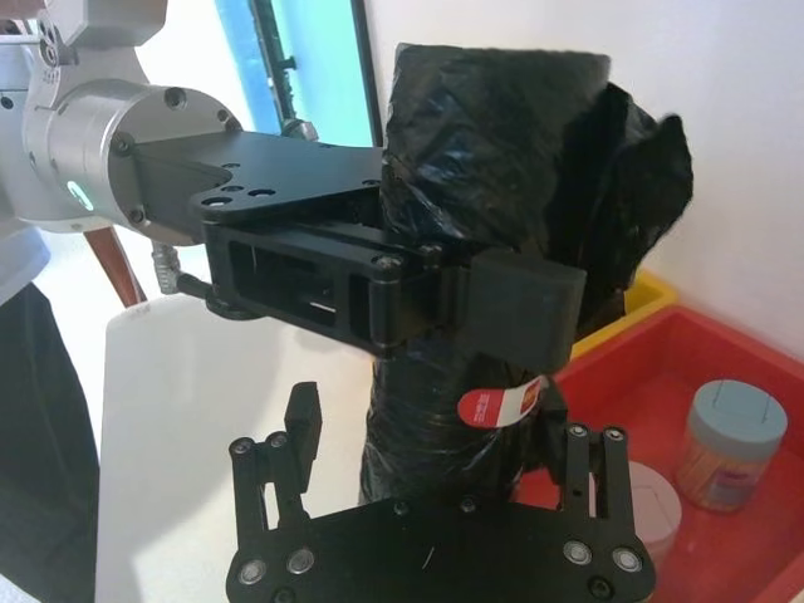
### Okay, and how long is the grey-blue-lidded jar near <735, 421>?
~3.4 inches

